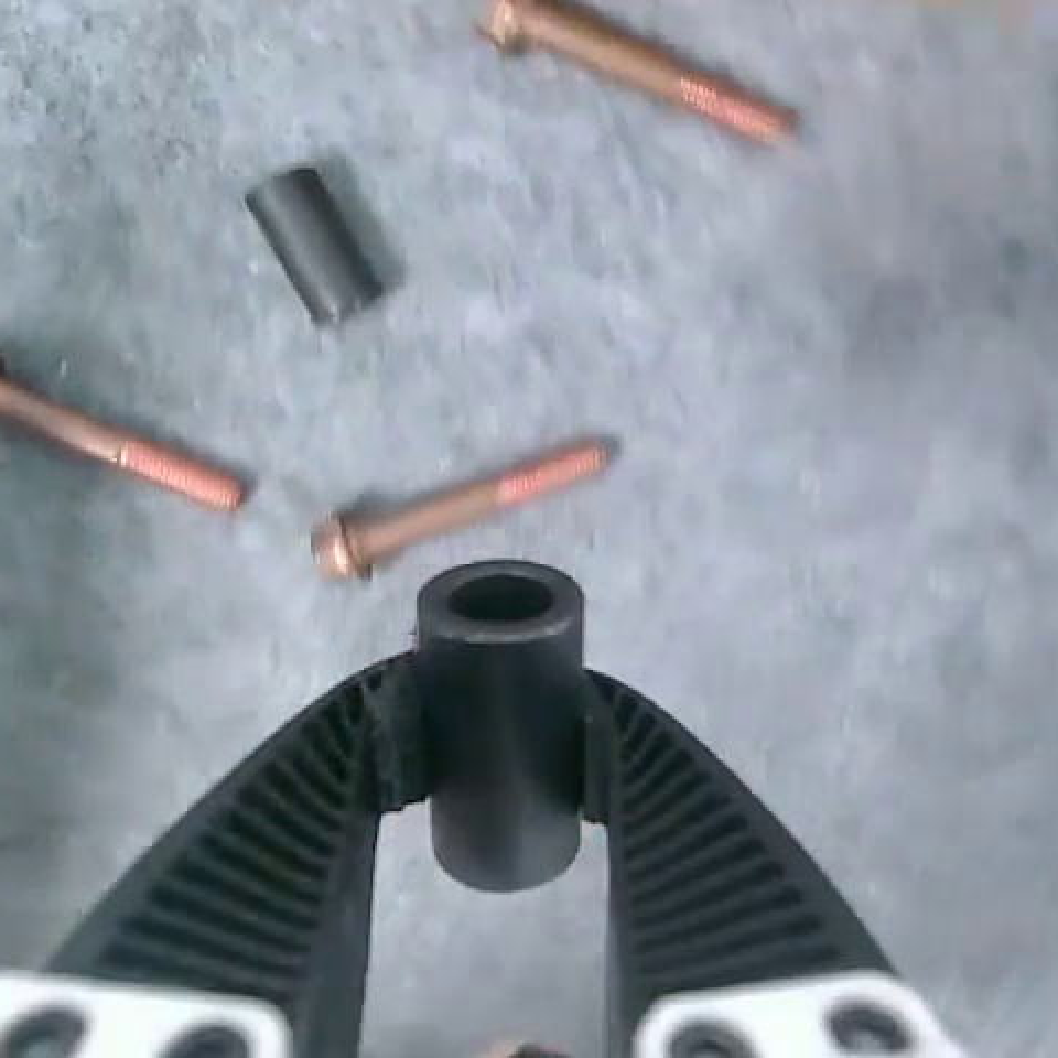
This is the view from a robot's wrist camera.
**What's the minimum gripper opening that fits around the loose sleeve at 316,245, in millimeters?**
17mm

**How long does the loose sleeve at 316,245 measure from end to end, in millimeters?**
33mm

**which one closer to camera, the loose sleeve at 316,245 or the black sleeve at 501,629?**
The black sleeve

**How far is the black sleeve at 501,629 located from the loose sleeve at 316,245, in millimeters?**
140mm

